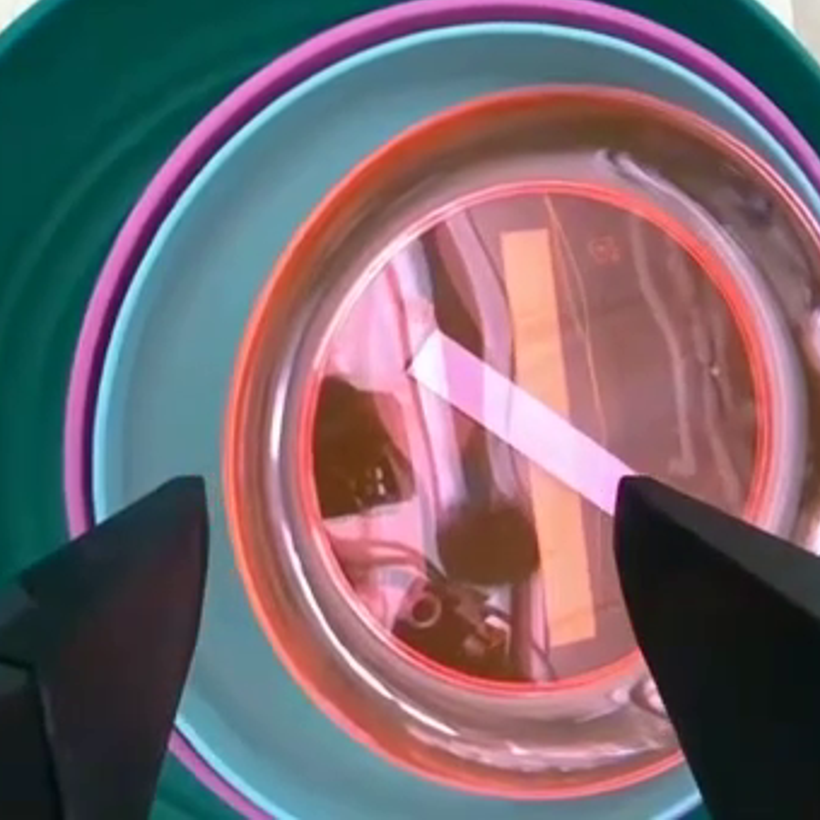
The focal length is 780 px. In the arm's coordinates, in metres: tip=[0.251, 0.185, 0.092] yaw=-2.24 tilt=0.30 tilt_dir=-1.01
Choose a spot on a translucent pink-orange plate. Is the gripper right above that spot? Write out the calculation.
Translucent pink-orange plate: pixel (543, 411)
Where the gripper would land: (376, 457)
Gap right in the image ≈ 0.038 m
Gap up in the image ≈ 0.008 m
Image right, in the arm's axes = (cos(yaw), sin(yaw)) = (cos(-2.24), sin(-2.24)) = (-0.620, -0.784)
Image up, in the arm's axes = (-sin(yaw), cos(yaw)) = (0.784, -0.620)
Move = gap right * image right + gap up * image up = 0.038 * (-0.620, -0.784) + 0.008 * (0.784, -0.620) = (-0.017, -0.035) m
Target = tip + move = (0.251, 0.185) + (-0.017, -0.035) = (0.234, 0.150) m
Length of the move = sqrt((-0.017)^2 + (-0.035)^2) = 0.039 m
Lined up (within 0.02 m)? 0.039 >= 0.02, so no
